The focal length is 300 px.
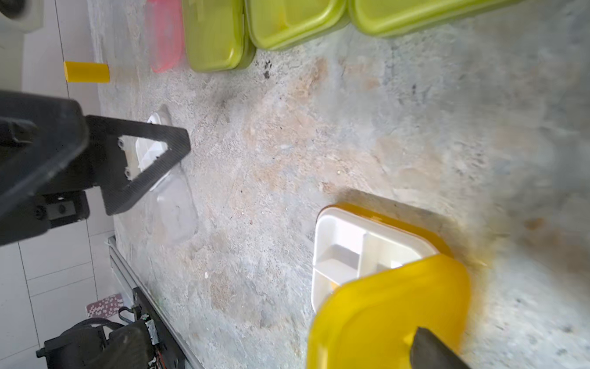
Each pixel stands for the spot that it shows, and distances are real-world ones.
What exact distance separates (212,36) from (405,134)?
0.492 feet

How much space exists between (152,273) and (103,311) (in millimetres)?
261

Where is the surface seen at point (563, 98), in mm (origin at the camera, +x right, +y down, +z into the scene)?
(89, -27, 105)

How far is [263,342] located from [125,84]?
39.4cm

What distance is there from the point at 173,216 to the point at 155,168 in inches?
6.89

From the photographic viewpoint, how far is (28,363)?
383 millimetres

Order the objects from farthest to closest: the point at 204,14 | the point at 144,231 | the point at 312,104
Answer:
the point at 144,231, the point at 204,14, the point at 312,104

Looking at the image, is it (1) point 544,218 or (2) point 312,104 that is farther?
(2) point 312,104

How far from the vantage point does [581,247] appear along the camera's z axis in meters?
0.108

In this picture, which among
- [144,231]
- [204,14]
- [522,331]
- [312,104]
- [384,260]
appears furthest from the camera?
[144,231]

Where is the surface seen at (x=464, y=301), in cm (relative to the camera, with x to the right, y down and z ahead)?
(6.9, 4.4, 12.8)

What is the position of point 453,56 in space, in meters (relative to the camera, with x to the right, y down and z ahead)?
(0.064, -0.049, 0.124)

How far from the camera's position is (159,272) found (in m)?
0.442

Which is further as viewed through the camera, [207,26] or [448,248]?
[207,26]

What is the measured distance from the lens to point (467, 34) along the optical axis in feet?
0.392

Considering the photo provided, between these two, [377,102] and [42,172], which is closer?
[42,172]

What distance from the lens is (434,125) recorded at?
13.4 cm

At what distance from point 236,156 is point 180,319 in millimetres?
274

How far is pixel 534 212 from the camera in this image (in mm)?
115

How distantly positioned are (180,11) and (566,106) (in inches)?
11.54

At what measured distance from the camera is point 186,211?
13.09 inches

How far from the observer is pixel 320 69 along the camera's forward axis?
171mm

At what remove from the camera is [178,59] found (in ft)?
0.952
